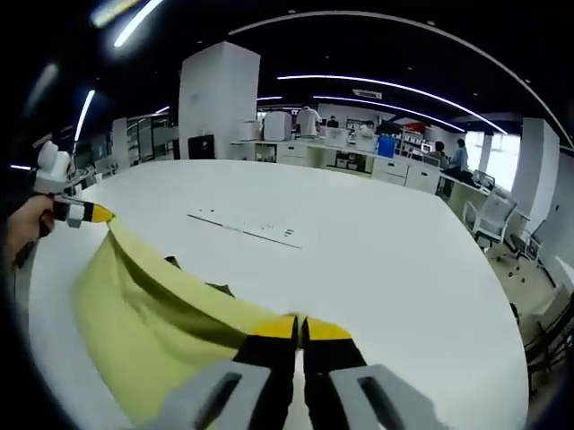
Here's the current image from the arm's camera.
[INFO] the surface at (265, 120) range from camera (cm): 208.7
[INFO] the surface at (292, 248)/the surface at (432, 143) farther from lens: surface at (432, 143)
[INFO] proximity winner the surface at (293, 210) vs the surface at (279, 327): surface at (279, 327)
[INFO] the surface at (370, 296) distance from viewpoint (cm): 22.1
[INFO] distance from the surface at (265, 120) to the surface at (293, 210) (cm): 216.8
